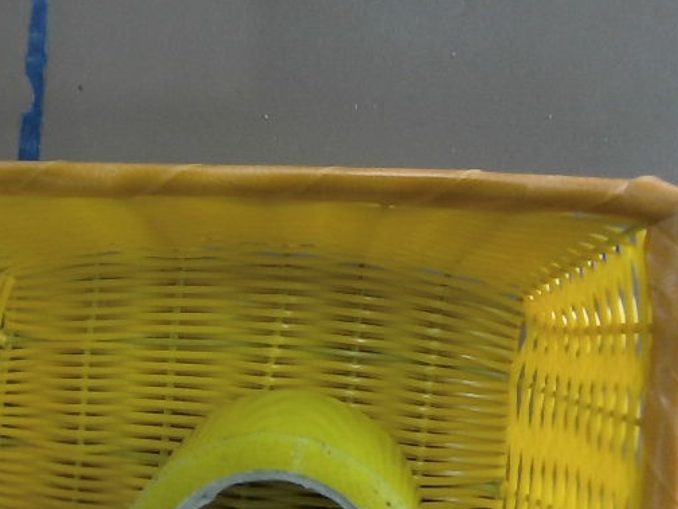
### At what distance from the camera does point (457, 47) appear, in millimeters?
Roughly 258 mm

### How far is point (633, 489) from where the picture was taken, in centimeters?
Roughly 19.9 cm

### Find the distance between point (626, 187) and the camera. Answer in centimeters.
Roughly 19.0 cm

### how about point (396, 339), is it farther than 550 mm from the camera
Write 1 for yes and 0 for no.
0

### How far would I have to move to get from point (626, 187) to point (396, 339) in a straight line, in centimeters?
Roughly 10.5 cm

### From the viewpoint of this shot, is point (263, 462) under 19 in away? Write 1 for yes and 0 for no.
1

